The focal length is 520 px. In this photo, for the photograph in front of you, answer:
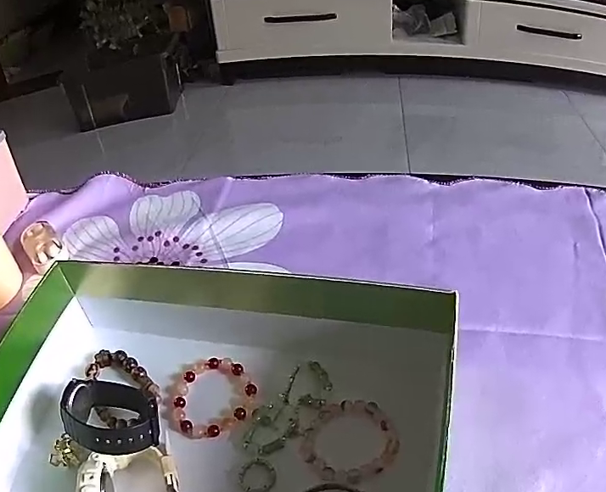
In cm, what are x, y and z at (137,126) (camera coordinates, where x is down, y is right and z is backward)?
(-42.9, -56.7, -171.9)

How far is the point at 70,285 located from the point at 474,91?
1628mm

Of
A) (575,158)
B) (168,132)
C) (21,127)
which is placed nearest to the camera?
(575,158)

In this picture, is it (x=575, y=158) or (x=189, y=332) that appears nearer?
(x=189, y=332)

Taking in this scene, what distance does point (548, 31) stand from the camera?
1.561m

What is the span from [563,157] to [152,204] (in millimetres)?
1259

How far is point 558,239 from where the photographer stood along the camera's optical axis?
42.5 centimetres

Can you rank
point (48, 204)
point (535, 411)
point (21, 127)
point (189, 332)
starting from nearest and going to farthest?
point (535, 411) < point (189, 332) < point (48, 204) < point (21, 127)

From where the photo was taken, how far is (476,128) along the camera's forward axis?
1.495 metres

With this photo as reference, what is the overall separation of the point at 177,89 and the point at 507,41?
1144 millimetres

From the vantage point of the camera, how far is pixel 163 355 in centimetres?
36.1

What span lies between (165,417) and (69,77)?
1661 mm

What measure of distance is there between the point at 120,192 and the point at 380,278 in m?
0.300

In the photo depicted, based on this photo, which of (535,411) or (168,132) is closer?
(535,411)

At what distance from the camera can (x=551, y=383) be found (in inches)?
12.32

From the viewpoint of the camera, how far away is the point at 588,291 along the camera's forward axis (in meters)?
0.375

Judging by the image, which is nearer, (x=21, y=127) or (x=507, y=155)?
(x=507, y=155)

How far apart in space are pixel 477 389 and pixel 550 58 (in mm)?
1694

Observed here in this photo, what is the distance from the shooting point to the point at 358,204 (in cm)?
48.0

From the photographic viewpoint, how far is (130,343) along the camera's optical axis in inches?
14.72

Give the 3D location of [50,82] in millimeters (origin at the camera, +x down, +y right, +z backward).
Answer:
(-869, -1244, -2313)

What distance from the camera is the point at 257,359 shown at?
34.9 centimetres

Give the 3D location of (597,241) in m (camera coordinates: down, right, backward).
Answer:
(-0.015, 0.264, -0.421)
